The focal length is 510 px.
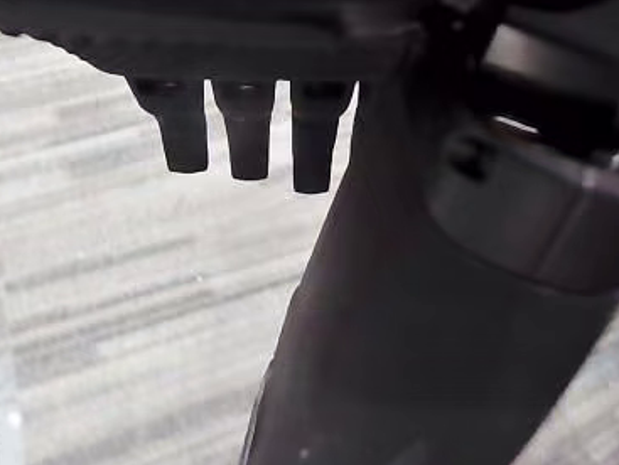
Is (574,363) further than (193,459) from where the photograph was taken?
No

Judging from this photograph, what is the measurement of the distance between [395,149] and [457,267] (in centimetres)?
1.9

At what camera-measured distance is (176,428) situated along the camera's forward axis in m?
0.61

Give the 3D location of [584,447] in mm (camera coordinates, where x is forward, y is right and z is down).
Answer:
(702, 375, 293)

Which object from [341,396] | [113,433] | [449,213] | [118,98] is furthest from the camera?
[118,98]

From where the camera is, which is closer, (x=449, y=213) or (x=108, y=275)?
(x=449, y=213)

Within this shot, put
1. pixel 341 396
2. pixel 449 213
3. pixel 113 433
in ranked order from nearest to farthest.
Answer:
pixel 449 213, pixel 341 396, pixel 113 433

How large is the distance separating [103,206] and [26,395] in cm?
26.2

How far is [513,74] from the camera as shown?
0.06 meters

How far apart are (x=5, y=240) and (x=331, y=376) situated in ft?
2.35

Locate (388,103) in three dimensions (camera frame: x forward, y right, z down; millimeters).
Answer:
(73, 12, -19)

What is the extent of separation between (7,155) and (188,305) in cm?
35.7

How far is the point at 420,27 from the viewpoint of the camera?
2.45 inches

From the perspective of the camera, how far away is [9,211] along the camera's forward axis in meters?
0.70

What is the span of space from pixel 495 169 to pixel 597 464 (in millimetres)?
797

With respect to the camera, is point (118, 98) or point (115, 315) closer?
point (115, 315)

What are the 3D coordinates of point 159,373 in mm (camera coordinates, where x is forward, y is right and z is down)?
(636, -186, 175)

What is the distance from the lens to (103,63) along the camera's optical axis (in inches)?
2.85

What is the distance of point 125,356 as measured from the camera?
0.64 metres

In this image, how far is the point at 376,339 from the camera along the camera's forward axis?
0.09m

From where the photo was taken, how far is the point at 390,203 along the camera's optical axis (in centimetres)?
7.6

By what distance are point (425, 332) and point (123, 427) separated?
2.000ft

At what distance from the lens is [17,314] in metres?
0.64
